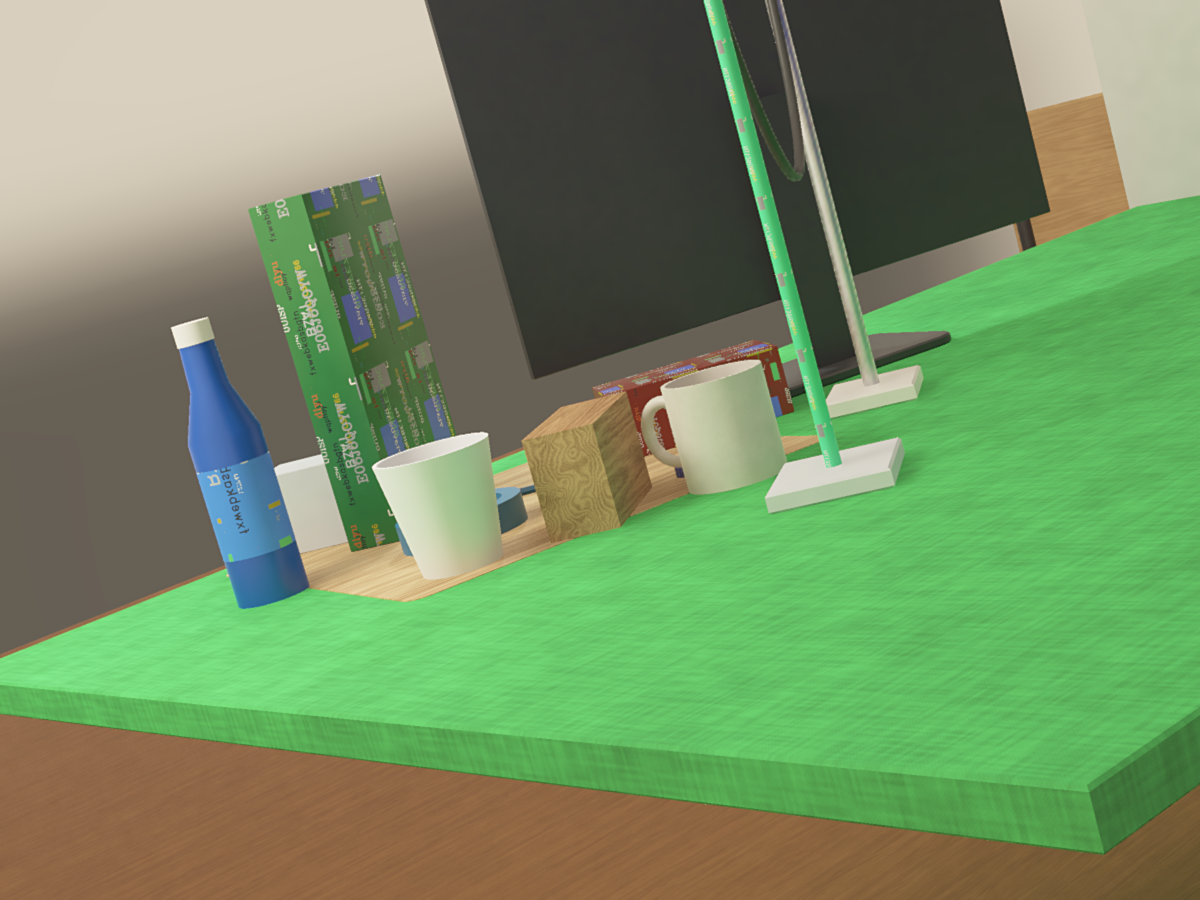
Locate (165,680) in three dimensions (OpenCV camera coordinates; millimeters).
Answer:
(-309, 164, 1419)

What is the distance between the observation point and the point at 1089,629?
95.3cm

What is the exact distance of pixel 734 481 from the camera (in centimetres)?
153.1

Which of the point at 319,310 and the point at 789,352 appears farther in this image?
the point at 789,352

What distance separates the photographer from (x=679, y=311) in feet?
6.360

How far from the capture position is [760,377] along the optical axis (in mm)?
1541

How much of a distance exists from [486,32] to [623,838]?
151.5 centimetres

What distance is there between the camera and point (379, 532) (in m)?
1.713

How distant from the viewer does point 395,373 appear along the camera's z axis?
1775 millimetres

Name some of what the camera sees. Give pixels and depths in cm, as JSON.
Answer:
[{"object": "monitor", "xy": [665, 173], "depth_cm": 192.8}, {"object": "box", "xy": [353, 341], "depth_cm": 170.0}]

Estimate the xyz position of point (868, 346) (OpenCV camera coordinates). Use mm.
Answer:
(235, -91, 1745)

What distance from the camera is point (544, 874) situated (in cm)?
294.6

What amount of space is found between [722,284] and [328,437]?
0.458 m

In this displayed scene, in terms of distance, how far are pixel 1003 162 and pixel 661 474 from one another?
629 mm

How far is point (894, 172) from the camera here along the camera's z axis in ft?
6.654

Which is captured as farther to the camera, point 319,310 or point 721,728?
point 319,310

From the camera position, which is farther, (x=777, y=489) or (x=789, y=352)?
(x=789, y=352)

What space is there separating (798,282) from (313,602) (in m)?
0.648
